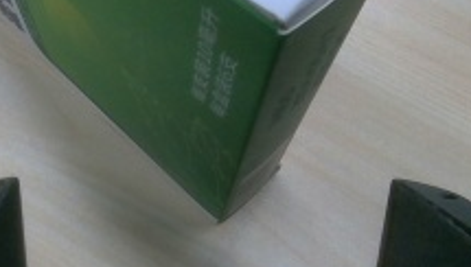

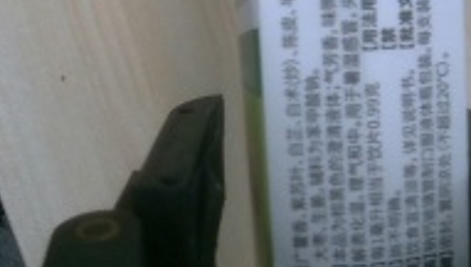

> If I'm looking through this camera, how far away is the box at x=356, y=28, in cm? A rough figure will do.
7 cm.
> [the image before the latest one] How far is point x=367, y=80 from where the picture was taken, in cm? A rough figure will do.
18 cm.
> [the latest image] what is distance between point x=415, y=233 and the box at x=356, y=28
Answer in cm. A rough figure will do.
3 cm.
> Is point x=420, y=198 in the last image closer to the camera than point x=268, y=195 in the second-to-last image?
Yes.
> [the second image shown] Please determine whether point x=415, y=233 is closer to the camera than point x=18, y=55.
Yes.
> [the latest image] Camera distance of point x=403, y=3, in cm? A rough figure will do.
7 cm.
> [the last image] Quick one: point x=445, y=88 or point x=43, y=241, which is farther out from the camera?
Point x=43, y=241.
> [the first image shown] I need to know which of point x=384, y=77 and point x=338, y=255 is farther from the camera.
Point x=384, y=77.
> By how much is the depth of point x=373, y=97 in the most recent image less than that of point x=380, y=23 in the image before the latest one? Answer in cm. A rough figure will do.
12 cm.
